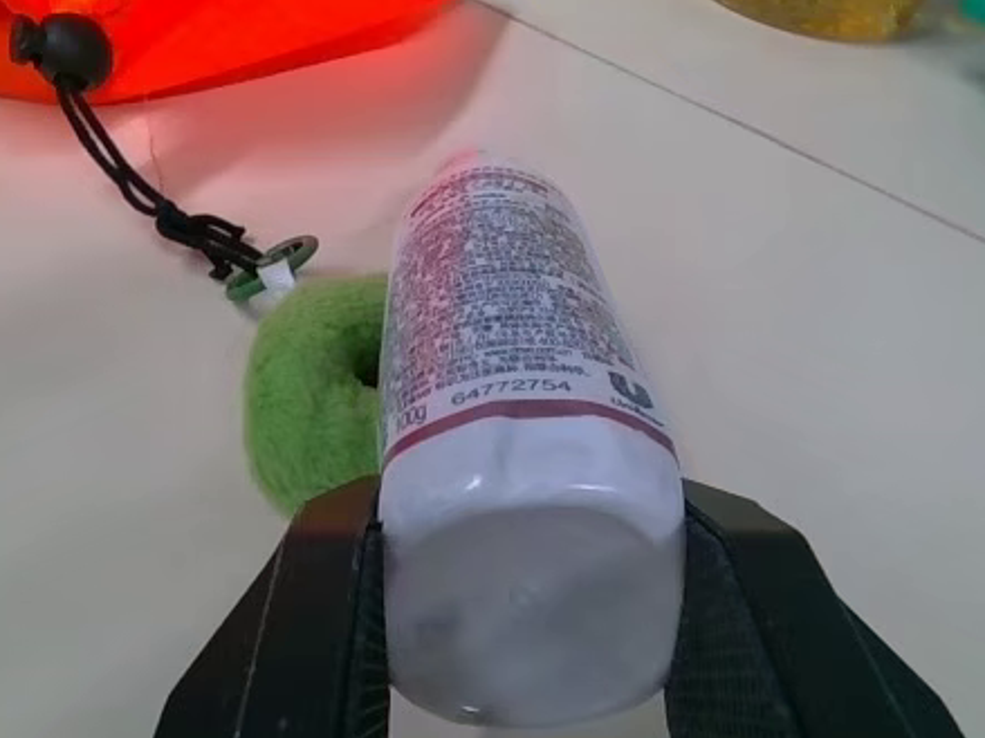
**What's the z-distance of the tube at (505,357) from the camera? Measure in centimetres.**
The depth is 8.9 centimetres.

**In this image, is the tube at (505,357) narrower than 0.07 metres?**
Yes

